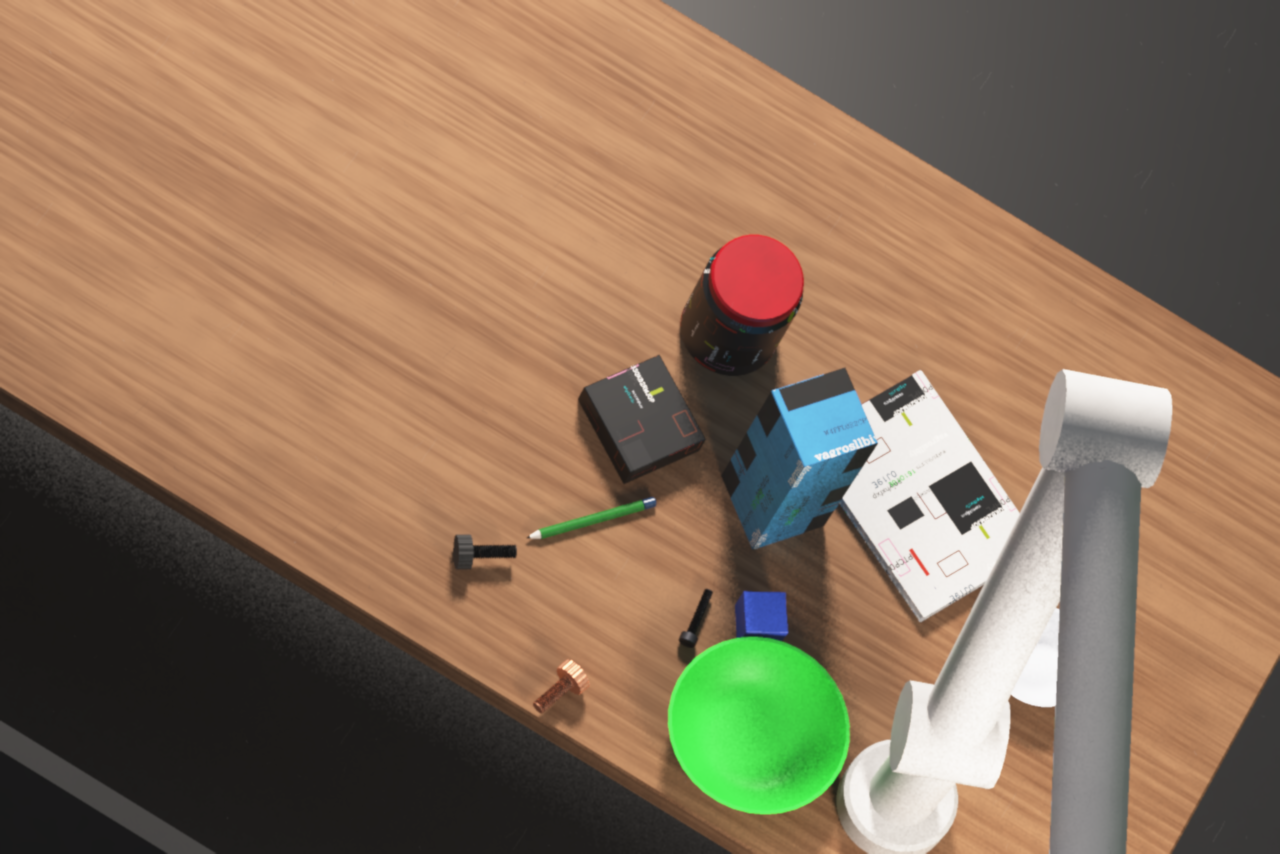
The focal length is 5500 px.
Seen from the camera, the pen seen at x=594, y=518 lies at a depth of 455 centimeters.
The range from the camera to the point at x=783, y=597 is 453 centimeters.
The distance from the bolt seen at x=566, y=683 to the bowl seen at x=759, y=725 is 17 centimeters.
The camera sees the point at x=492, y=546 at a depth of 452 centimeters.
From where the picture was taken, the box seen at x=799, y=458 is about 441 centimeters away.
